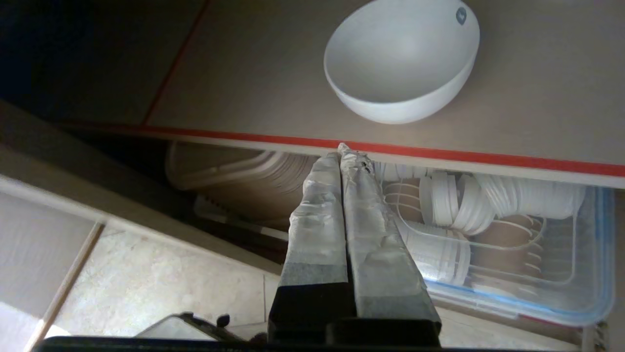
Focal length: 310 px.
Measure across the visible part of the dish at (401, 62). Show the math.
True span ≈ 11.3 cm
Edge pixels: (323, 62), (474, 62)
Span in the image = 474 - 323 = 151 px
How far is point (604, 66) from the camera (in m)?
0.239
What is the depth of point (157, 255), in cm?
95.5
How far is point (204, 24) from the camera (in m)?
0.458
